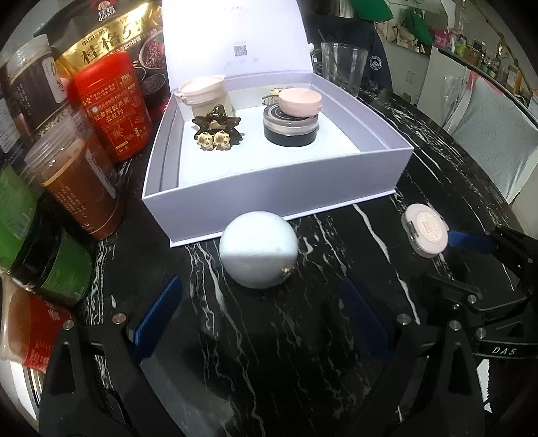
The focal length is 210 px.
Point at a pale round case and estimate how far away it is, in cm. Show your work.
Location: (258, 254)
Edges: (218, 250), (298, 250)
Span in the image = 298 − 218 = 80 px
True span ≈ 4.8 cm
Depth = focal length × true span / span in the image = 210 × 4.8 / 80 = 12.6 cm
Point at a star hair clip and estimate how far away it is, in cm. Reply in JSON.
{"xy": [217, 129], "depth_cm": 21.9}
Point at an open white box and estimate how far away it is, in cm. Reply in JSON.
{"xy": [269, 192], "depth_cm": 14.2}
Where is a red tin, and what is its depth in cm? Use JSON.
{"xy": [113, 108], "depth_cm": 18.0}
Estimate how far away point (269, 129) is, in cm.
22.5
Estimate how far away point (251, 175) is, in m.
0.125
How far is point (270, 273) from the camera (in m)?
0.111
